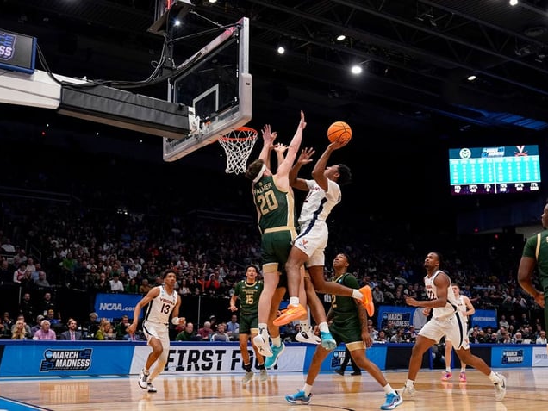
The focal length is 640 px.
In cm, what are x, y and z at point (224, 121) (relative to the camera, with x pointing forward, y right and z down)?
(872, -68, -115)

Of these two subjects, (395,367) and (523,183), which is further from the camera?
(523,183)

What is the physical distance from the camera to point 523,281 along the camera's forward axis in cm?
582

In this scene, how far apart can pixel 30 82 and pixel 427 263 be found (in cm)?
630

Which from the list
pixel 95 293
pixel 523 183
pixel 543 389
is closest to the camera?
pixel 543 389

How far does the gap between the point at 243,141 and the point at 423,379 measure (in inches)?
278

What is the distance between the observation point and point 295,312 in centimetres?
672

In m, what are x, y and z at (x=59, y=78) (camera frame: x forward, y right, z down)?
(8.48, -2.84, -1.68)

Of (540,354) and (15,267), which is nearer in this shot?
(15,267)

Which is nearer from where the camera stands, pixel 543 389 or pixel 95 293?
pixel 543 389

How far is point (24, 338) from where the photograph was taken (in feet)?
46.7

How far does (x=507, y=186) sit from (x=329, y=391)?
67.1 feet

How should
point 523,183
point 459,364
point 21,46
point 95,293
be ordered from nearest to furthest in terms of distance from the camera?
1. point 21,46
2. point 95,293
3. point 459,364
4. point 523,183

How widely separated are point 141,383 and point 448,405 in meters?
4.70

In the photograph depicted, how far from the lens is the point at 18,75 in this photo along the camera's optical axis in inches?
324

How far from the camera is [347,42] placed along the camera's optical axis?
21.2 metres

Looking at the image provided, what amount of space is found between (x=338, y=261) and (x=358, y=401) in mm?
2051

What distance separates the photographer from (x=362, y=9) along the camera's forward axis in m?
18.0

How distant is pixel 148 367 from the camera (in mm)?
10598

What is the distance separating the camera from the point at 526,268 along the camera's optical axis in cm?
579

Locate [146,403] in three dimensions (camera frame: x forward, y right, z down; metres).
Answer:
(8.35, -1.66, 2.59)

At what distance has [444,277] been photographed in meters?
9.60

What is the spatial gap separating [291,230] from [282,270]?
0.53m
